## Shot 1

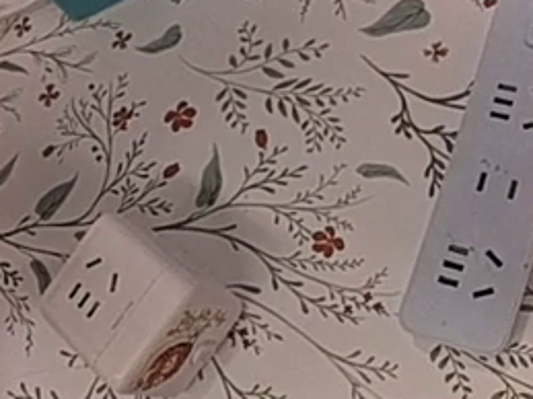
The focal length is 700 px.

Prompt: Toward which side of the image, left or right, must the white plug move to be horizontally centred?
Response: Right

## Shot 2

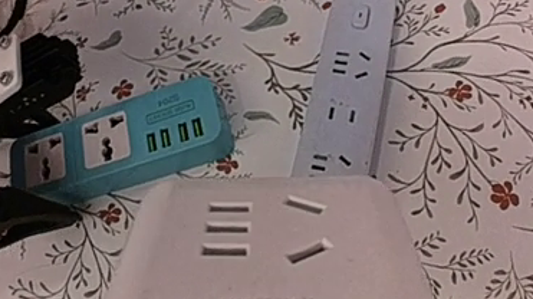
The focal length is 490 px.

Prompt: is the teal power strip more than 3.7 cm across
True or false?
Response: True

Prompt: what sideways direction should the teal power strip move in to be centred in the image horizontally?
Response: Right

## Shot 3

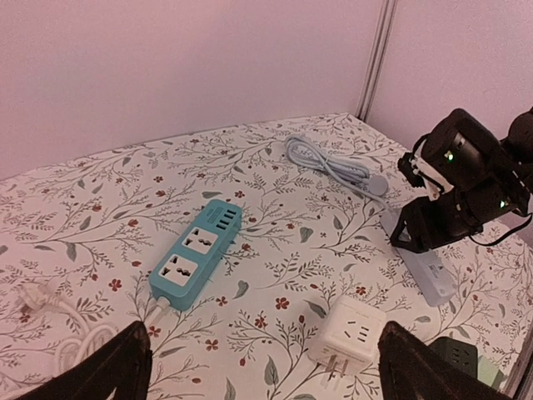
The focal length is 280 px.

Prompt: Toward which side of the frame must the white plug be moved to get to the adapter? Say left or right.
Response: Left

